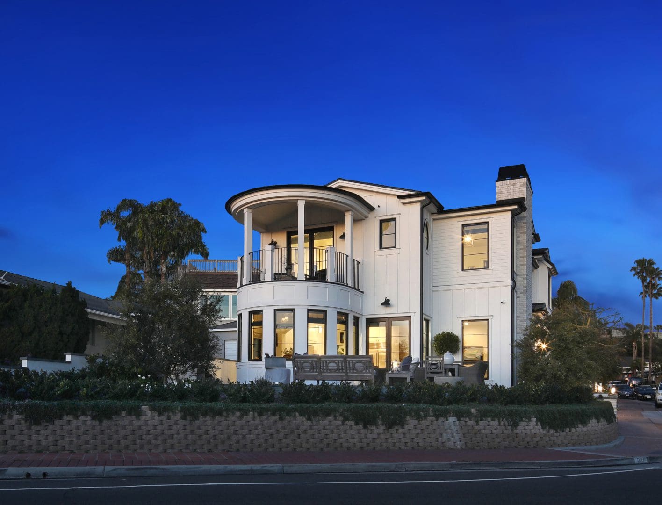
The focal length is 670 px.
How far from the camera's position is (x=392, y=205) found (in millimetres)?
22641

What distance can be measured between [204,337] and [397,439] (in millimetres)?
7504

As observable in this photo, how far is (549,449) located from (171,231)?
27.6 metres

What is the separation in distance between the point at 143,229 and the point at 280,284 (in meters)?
18.5

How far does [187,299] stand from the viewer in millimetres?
18328

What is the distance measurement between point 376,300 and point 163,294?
7.58m

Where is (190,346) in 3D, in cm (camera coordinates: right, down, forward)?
(-379, 253, 1811)

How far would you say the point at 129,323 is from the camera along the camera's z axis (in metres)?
17.6

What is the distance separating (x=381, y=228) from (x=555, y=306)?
20.1 m

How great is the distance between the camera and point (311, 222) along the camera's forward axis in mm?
23719

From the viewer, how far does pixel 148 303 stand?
1772cm

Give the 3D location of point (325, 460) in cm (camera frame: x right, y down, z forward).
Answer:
(-10, 340, 1094)

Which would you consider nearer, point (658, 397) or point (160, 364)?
point (160, 364)

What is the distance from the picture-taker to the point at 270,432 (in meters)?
12.0

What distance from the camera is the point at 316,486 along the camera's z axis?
867 cm

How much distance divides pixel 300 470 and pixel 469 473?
2.61 meters

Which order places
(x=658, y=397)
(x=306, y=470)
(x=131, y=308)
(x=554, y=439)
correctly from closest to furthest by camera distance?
(x=306, y=470) < (x=554, y=439) < (x=131, y=308) < (x=658, y=397)

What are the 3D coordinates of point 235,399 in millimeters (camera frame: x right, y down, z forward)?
(-1815, 2783, 12719)

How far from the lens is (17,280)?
23.9m

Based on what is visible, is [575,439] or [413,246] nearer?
[575,439]

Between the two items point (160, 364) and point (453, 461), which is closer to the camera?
point (453, 461)

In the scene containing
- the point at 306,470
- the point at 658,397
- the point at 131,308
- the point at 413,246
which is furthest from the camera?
the point at 658,397

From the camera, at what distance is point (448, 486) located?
8.80 metres
